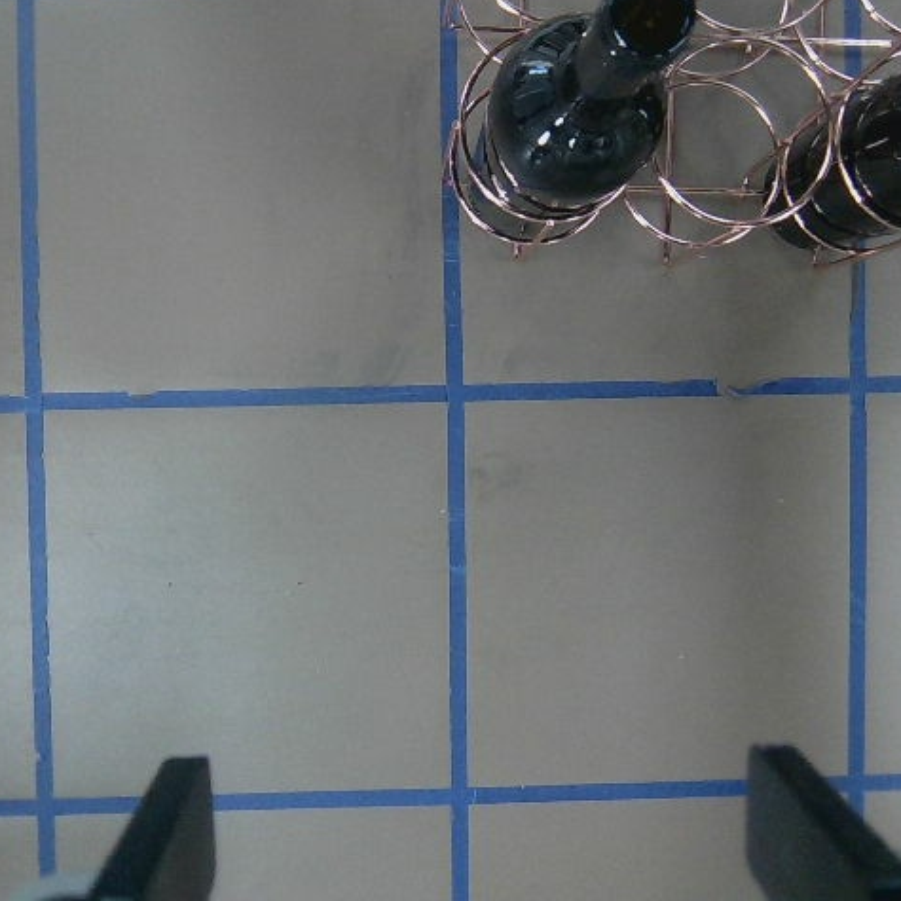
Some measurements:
Question: how far should the hand go to the side and up or down to be in front of the bottle @ x=575, y=122
Answer: I'd say 50 millimetres right and 163 millimetres up.

Question: What forward distance along the gripper's axis separates the fingertips from the bottle @ x=575, y=122?
Answer: Roughly 183 millimetres.

